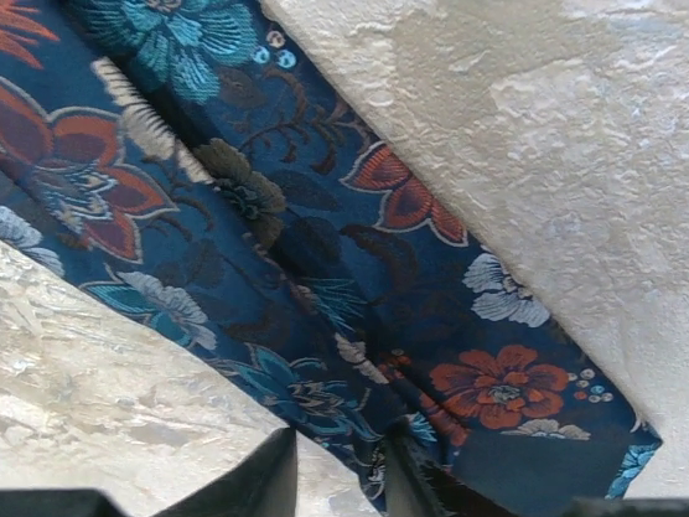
Q: is it lined up with the cloth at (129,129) within 4.4 centimetres or not
Reply YES or NO.
A: NO
Q: How far ahead along the tool axis is the cloth from the TCP (cm)? Roughly is fine. Tell me briefly.
A: 1 centimetre more.
